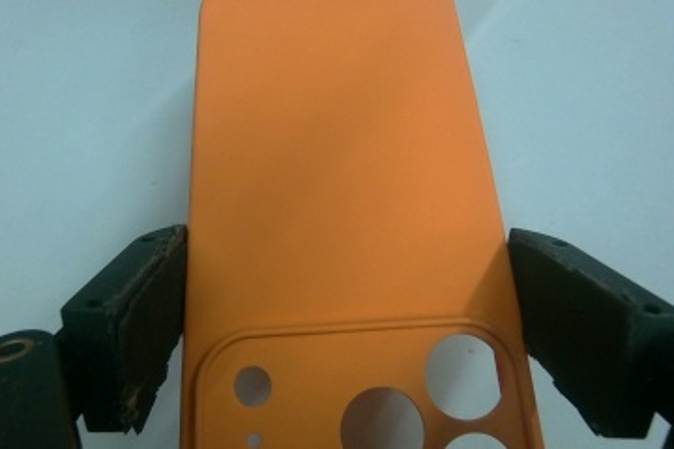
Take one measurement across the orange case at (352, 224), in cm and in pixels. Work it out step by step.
Actual size ≈ 6.6 cm
Edge pixels: (190, 224), (500, 224)
Size in pixels = 500 − 190 = 310 px
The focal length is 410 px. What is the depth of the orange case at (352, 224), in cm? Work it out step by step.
Depth = focal length × actual size ÷ size in pixels = 410 × 6.6 ÷ 310 = 8.7 cm
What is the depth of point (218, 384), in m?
0.075
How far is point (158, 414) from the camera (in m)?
0.124
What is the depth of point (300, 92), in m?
0.096
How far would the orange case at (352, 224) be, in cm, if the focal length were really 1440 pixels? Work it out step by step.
Depth = focal length × actual size ÷ size in pixels = 1440 × 6.6 ÷ 310 = 30.7 cm
